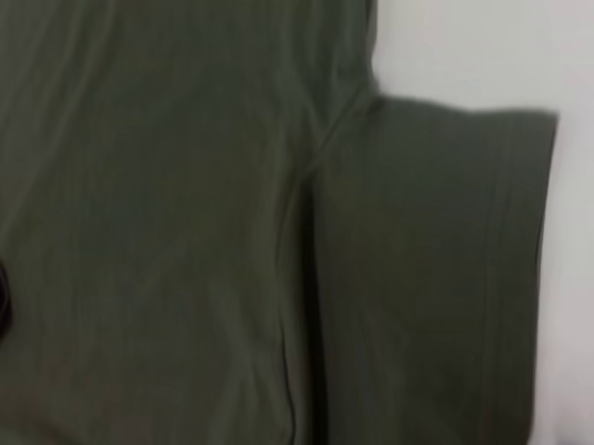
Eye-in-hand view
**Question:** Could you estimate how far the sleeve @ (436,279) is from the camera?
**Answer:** Approx. 24.2 centimeters.

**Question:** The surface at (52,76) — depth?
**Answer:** Approx. 45.1 centimeters.

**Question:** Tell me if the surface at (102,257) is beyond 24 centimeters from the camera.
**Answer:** Yes.

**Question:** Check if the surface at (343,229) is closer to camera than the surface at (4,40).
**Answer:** Yes.

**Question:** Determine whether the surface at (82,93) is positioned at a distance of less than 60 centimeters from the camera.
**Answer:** Yes.

